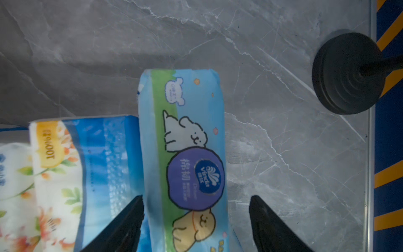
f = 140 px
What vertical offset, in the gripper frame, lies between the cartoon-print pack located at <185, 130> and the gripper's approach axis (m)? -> 0.043 up
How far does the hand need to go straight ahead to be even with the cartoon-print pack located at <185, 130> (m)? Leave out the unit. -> 0.017
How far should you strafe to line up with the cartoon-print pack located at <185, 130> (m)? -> 0.009 left
